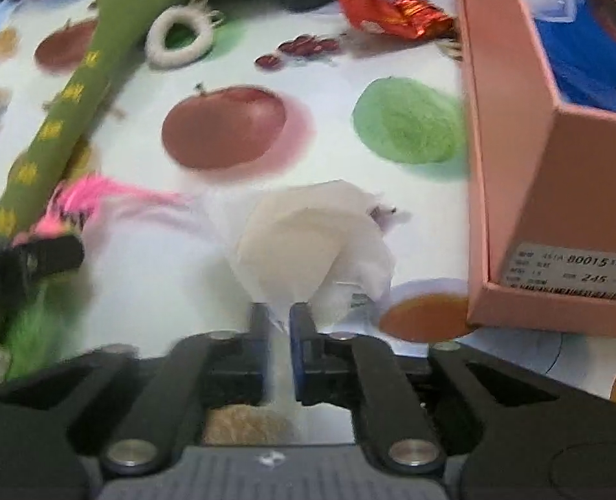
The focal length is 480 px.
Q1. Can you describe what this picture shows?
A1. A black two-jawed gripper is over a fruit-patterned surface with a crumpled piece of thin white material, a pink box, a shiny red wrapper and a green item with yellow marks.

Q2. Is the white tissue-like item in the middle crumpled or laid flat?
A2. Crumpled

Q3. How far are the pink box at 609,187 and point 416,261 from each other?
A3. 4.5 inches

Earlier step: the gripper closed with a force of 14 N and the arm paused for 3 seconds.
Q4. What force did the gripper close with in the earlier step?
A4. The gripper closed with a force of 14 N.

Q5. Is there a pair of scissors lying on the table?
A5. No, none visible

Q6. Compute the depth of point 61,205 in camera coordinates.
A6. 8.9 inches

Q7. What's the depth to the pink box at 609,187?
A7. 5.1 inches

